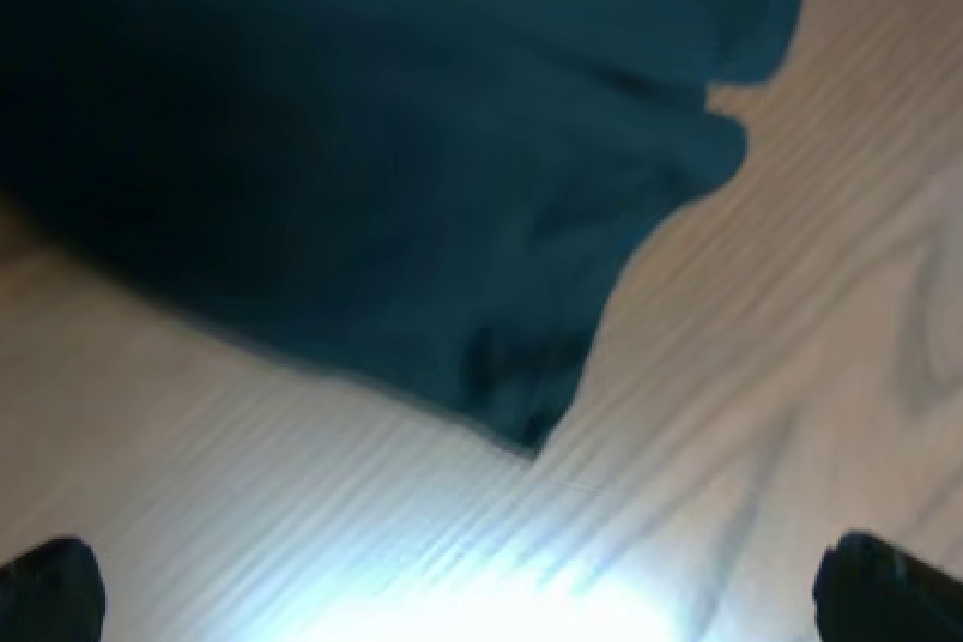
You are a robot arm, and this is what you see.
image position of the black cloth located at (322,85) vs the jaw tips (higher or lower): higher
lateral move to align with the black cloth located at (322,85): left 3.8 cm
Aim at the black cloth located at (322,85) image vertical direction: up
